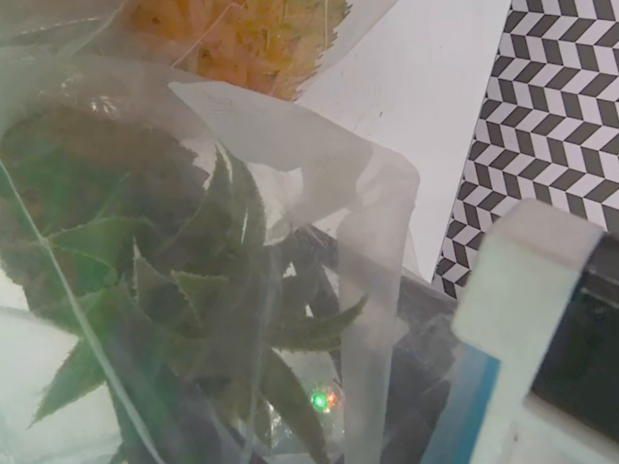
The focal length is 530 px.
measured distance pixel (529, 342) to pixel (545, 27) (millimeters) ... 604
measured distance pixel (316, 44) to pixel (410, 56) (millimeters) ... 254
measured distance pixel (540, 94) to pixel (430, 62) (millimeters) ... 177
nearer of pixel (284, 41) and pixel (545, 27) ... pixel (284, 41)
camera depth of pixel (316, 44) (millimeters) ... 274
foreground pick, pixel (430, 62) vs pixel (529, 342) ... pixel (529, 342)
